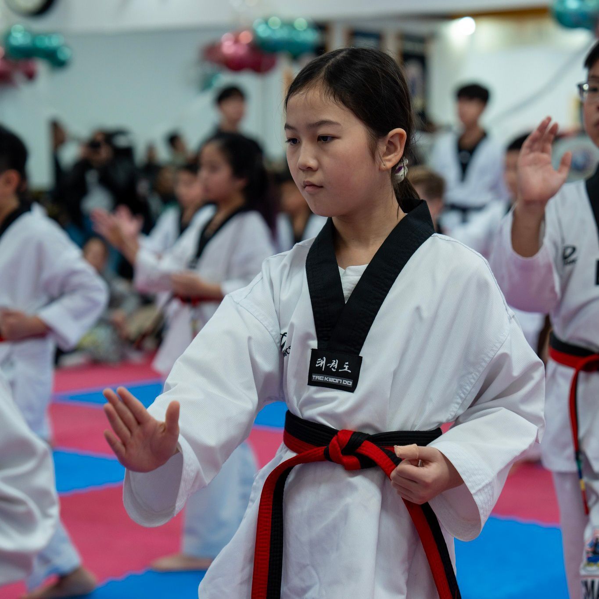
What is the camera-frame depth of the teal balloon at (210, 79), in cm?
1095.3
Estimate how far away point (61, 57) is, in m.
10.62
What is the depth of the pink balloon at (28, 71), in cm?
1107.0
